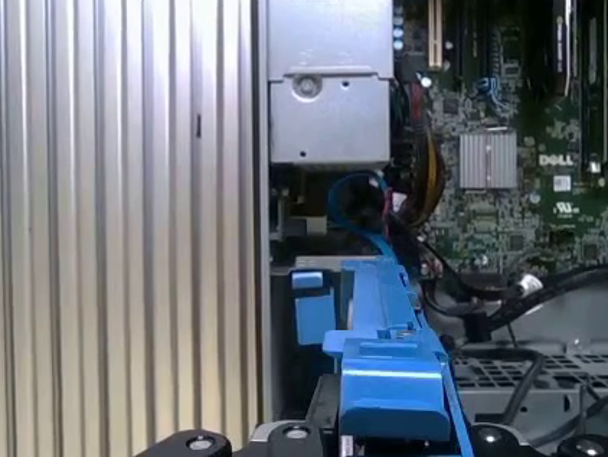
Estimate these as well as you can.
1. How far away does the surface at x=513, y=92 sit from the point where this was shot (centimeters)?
42.6 cm
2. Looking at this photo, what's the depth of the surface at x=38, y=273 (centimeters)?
48.1 cm
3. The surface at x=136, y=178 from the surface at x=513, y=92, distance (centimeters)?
30.7 cm
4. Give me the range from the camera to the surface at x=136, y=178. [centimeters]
47.2 cm
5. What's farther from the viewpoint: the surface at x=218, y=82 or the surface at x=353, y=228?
the surface at x=218, y=82
